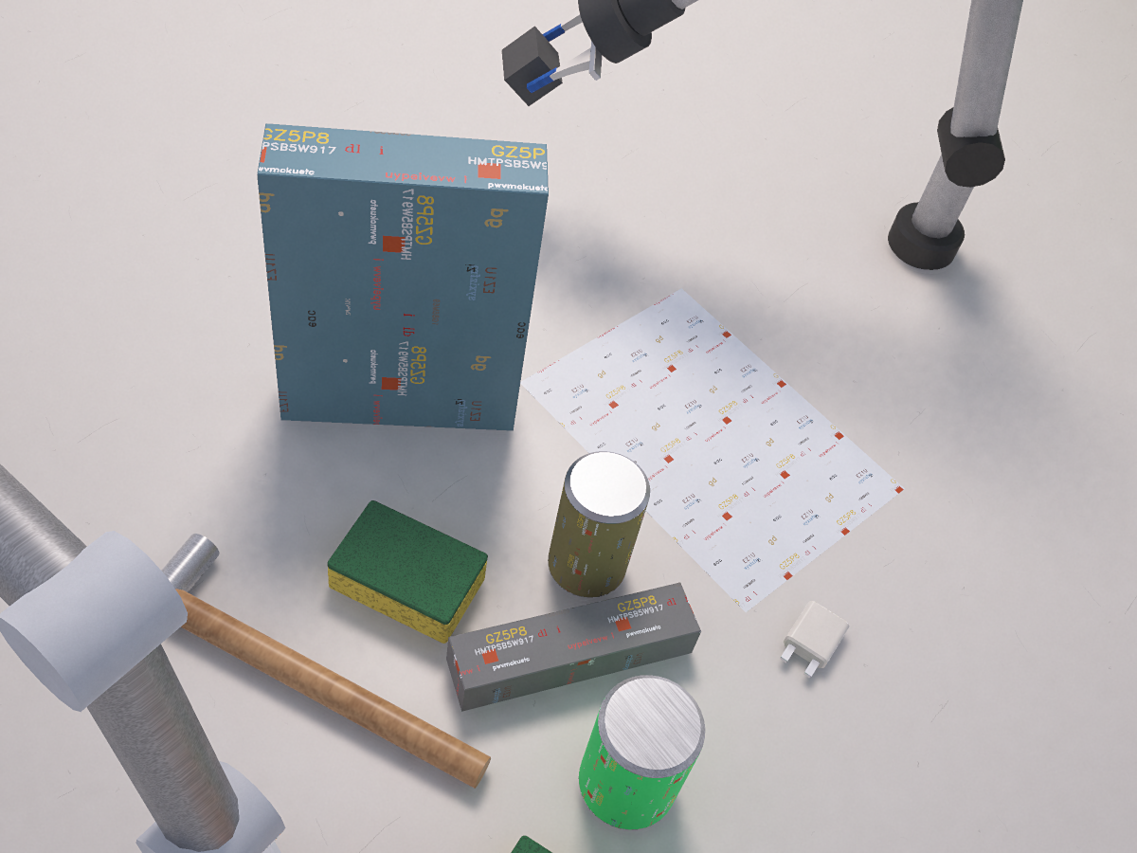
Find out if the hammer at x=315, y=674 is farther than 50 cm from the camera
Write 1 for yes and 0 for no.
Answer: 1
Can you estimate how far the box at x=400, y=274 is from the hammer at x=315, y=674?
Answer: Around 30.7 cm.
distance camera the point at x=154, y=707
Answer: Around 63.3 cm.
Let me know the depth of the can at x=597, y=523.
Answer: Around 93.2 cm.
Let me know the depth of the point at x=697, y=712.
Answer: Around 85.7 cm.
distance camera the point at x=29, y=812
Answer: Around 86.9 cm.
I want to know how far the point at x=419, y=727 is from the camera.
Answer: Around 91.4 cm.
